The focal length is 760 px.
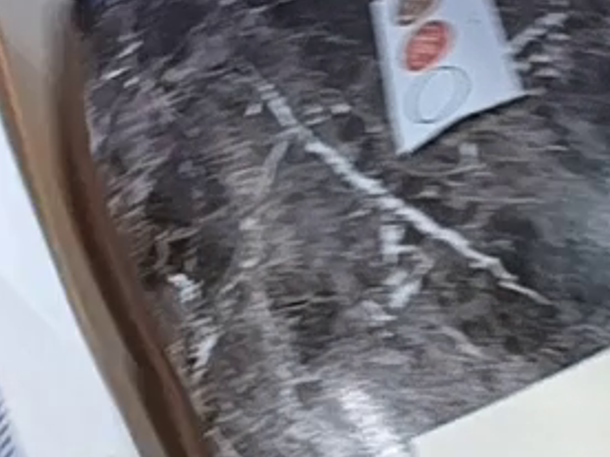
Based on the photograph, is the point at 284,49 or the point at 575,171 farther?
the point at 284,49

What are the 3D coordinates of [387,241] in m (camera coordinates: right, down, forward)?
(0.039, 0.006, 0.357)

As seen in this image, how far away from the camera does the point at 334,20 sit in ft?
1.484

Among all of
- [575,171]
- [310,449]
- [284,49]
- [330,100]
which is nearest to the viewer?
[575,171]

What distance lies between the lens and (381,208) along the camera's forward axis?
368mm

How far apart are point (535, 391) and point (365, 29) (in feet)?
0.790

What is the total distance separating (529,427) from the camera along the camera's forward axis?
0.901 feet

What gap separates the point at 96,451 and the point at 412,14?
351mm

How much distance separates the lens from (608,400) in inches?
10.19

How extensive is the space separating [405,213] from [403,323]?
55 millimetres

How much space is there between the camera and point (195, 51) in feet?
1.771

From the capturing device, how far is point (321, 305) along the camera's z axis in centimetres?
36.7

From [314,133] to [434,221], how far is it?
4.18 inches

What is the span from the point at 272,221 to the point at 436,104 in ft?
0.362

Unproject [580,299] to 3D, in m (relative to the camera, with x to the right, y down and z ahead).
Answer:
(0.107, 0.029, 0.283)

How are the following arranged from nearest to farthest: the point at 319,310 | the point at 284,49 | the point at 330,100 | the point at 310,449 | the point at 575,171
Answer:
1. the point at 575,171
2. the point at 310,449
3. the point at 319,310
4. the point at 330,100
5. the point at 284,49

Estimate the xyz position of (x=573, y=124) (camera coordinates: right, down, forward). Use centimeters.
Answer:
(11.8, -4.4, 31.6)

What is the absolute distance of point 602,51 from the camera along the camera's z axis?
1.048 feet

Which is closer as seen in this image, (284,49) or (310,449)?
(310,449)

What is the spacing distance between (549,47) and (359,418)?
0.636ft

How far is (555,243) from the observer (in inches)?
11.81

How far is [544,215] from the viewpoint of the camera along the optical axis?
1.012 ft

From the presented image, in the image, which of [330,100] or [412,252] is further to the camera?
[330,100]
